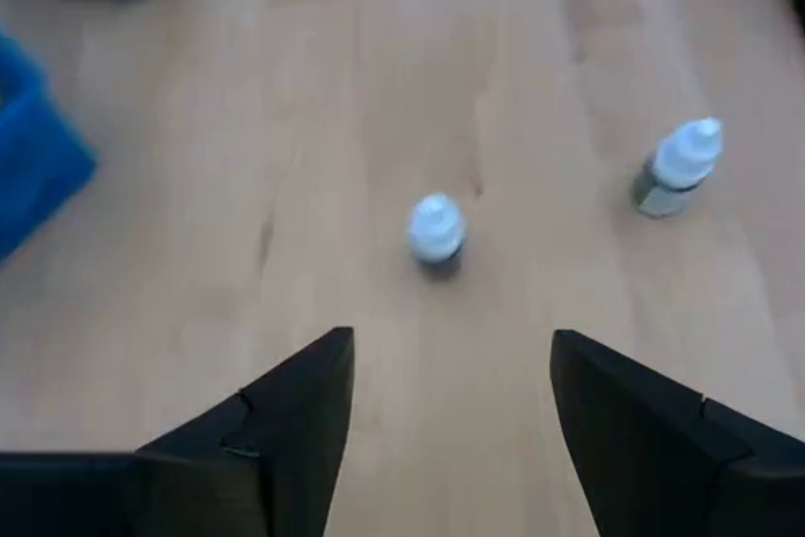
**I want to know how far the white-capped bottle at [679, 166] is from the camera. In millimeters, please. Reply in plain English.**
Measured from the camera, the white-capped bottle at [679, 166] is 172 mm away.

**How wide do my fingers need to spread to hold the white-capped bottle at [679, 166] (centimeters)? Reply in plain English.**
To fit around the white-capped bottle at [679, 166], the fingers should spread 1.7 cm.

